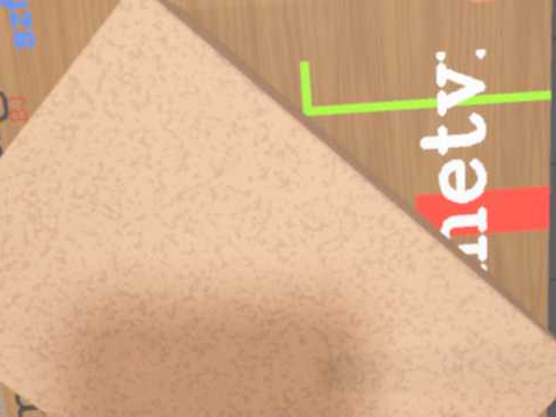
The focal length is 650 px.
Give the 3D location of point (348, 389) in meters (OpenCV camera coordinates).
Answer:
(0.020, 0.051, 0.182)

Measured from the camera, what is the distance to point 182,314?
0.585 feet

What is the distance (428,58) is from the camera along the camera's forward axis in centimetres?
24.0

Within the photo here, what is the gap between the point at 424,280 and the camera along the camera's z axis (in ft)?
0.575

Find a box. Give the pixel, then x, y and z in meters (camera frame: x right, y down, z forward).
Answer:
(219, 257), at (-0.016, 0.013, 0.175)

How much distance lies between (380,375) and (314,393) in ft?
0.063

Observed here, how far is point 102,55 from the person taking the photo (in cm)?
16.4

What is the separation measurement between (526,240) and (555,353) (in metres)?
0.083

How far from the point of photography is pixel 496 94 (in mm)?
242

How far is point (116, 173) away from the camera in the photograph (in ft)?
0.559

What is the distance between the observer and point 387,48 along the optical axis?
0.785 feet

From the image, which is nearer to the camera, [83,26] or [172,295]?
[172,295]

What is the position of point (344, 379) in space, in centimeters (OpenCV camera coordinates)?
(1.9, 4.8, 18.2)

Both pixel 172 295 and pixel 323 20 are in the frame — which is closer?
pixel 172 295

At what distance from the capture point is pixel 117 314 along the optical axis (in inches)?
7.03

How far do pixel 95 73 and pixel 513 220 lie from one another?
0.554 feet

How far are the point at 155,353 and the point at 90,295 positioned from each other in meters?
0.024
